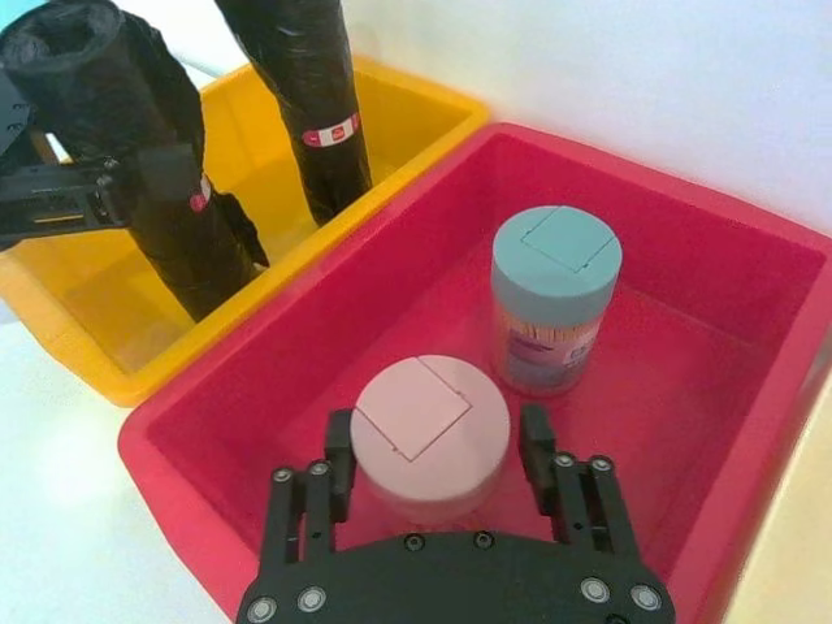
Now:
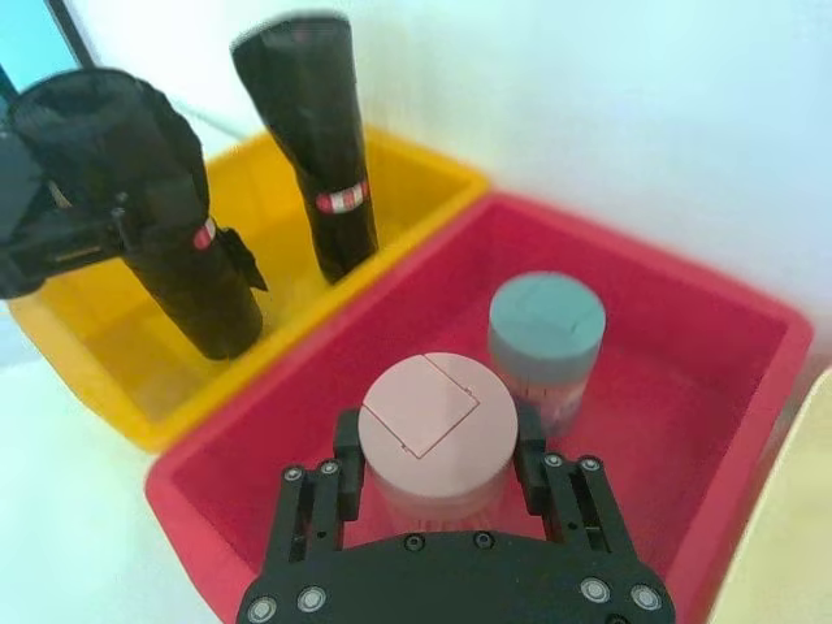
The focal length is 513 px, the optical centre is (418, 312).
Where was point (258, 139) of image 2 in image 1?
[237, 69]
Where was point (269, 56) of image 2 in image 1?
out of view
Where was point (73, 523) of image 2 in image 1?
[57, 482]
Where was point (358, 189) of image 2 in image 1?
[347, 121]
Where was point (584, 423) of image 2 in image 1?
[595, 370]
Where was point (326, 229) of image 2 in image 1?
[315, 166]
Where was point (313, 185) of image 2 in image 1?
[299, 117]
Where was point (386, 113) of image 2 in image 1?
[379, 40]
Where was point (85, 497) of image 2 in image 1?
[68, 455]
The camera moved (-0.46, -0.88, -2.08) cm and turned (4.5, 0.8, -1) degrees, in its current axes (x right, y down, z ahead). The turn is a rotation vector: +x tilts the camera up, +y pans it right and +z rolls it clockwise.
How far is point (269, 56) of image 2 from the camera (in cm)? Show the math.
Same point in image 1: out of view, so can't triangulate
Depth ~ 24.1 cm
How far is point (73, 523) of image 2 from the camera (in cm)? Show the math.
Same point in image 1: (57, 482)
Lens distortion: small
Without the rotation = (57, 482) rotated by (-4.5, -0.8, 1) degrees = (32, 523)
Parallax in x = 32 - 73 = -41 px
Pixels from centre = 32 - 418 = -386 px
Depth = (focal length * move right - pixels from centre * move ahead) / parallax = (513 * (-0.46) - (-386) * (-2.08)) / (-41) = (-235.98 - 802.88) / (-41) = -1038.86 / (-41) = 25.3 cm
